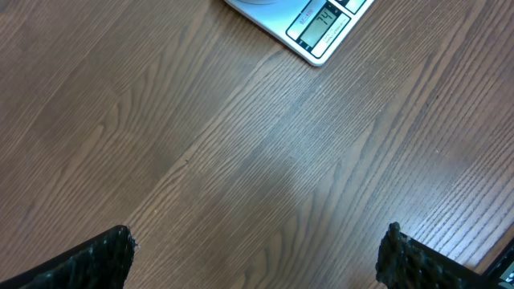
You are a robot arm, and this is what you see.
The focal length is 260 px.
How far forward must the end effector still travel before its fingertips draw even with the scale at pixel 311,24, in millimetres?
292 millimetres
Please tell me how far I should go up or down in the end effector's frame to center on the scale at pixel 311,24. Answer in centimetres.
up by 6.5 centimetres
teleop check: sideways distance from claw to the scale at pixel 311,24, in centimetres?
right by 6.6 centimetres
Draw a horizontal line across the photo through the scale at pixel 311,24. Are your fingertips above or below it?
below
